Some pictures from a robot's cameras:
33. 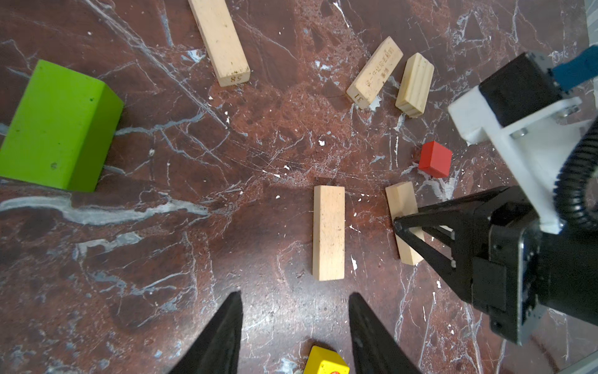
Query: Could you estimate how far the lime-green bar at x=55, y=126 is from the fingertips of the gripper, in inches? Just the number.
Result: 6.2
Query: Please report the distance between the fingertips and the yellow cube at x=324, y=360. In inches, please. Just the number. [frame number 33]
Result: 4.3
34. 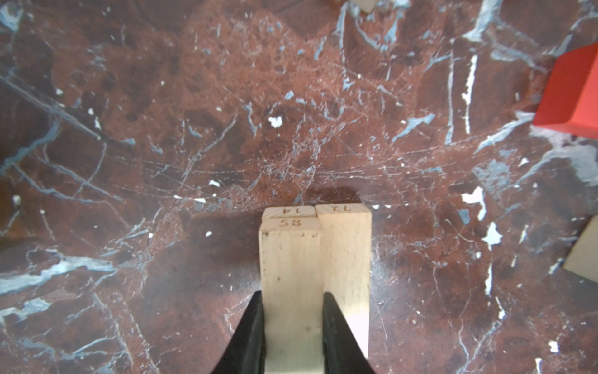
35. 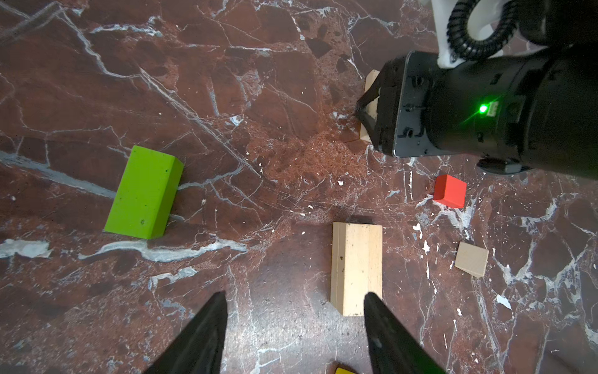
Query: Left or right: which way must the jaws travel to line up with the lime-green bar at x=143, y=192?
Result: left
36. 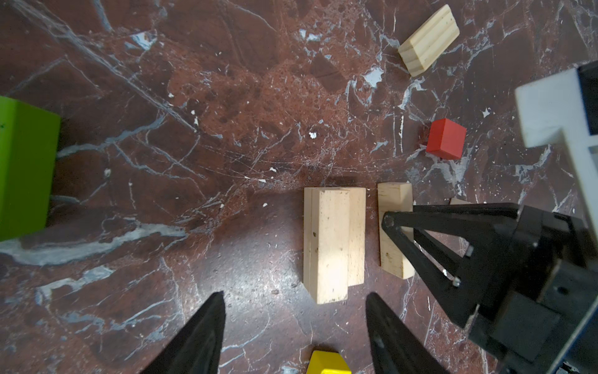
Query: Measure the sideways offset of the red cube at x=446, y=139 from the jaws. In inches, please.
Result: 5.7 to the right
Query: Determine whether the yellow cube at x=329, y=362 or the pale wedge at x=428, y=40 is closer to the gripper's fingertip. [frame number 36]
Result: yellow cube
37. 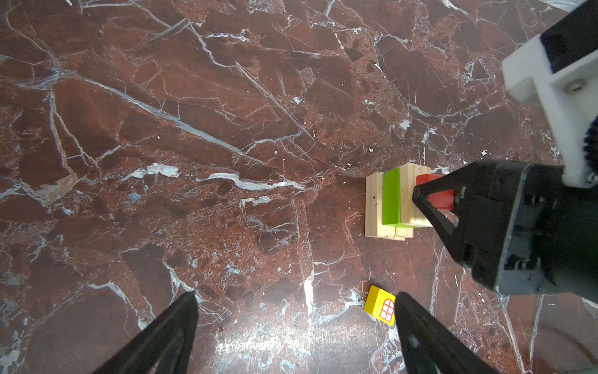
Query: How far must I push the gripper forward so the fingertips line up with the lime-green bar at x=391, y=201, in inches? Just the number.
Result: 5.7
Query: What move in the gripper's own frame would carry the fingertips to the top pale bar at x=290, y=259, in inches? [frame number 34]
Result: 0.1 to the left; 1.1 up; 0.0 back
